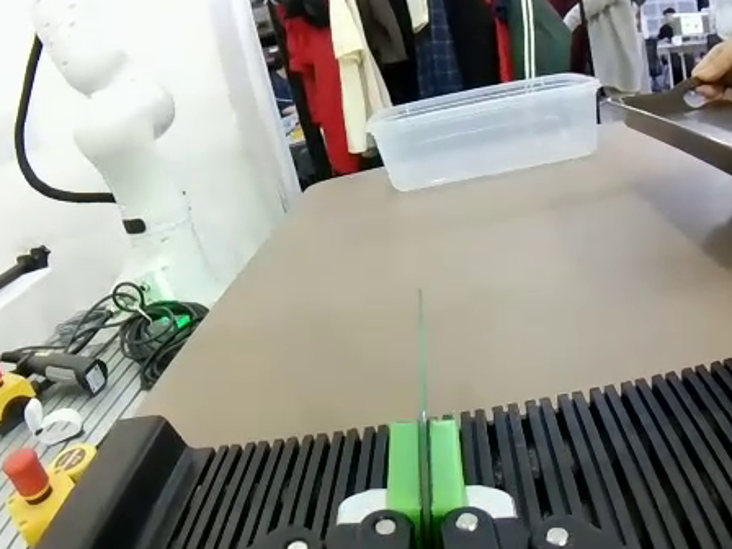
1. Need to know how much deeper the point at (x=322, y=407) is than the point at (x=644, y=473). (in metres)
Around 0.150 m
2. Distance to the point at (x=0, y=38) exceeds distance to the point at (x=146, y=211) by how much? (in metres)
Around 0.926 m
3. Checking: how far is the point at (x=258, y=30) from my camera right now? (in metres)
Around 2.349 m
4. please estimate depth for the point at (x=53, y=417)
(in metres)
Around 0.676 m
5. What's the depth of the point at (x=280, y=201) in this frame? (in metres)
Around 2.260 m
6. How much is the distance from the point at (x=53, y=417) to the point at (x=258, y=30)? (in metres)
Around 2.068 m
